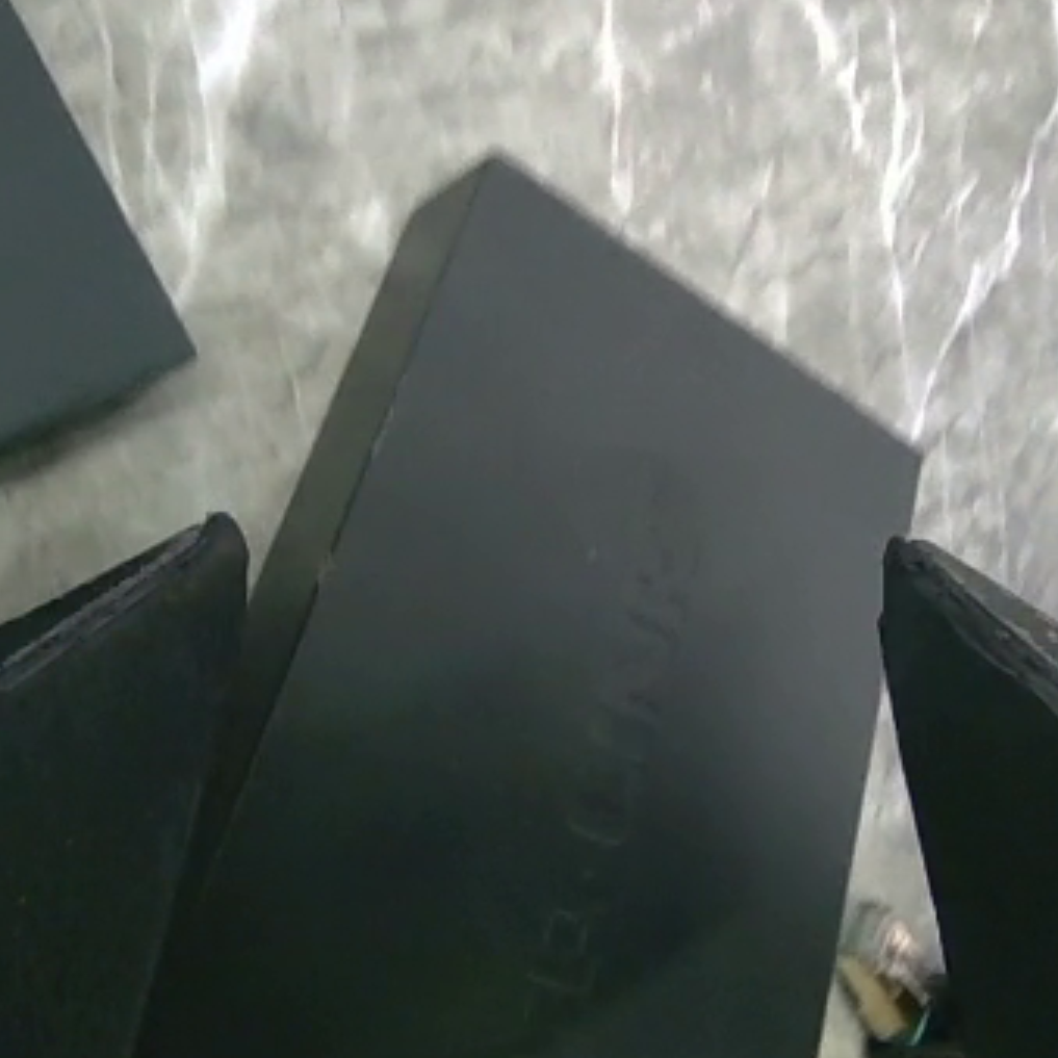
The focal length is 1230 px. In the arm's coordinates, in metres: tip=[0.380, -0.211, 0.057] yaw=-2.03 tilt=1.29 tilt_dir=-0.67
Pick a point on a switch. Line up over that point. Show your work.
Switch: pixel (550, 719)
Spot straight below the gripper: (498, 577)
Gap right in the picture ≈ 0.008 m
Gap up in the picture ≈ -0.017 m
Picture right, in the arm's axes = (cos(yaw), sin(yaw)) = (cos(-2.03), sin(-2.03)) = (-0.443, -0.896)
Picture up, in the arm's axes = (-sin(yaw), cos(yaw)) = (0.896, -0.443)
Move = gap right × picture right + gap up × picture up = 0.008 × (-0.443, -0.896) + (-0.017) × (0.896, -0.443) = (-0.019, 0.000) m
Goal = tip + move = (0.380, -0.211) + (-0.019, 0.000) = (0.361, -0.211) m
Length of the move = √((-0.019)² + 0.000²) = 0.019 m
Lined up before moving (within 0.02 m)? 0.019 < 0.02, so yes
